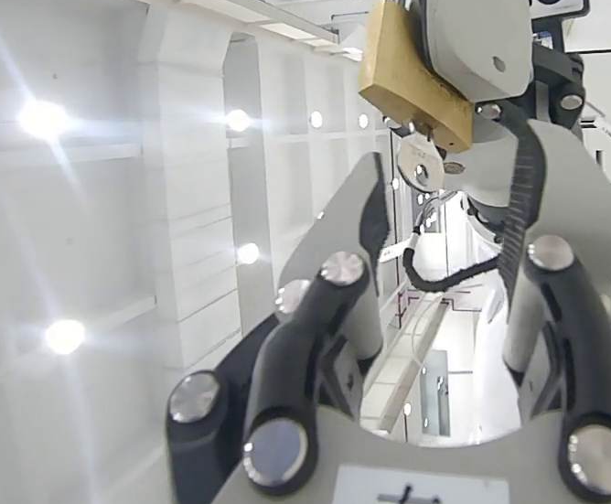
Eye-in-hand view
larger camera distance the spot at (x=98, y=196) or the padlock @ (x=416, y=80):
The spot at (x=98, y=196).
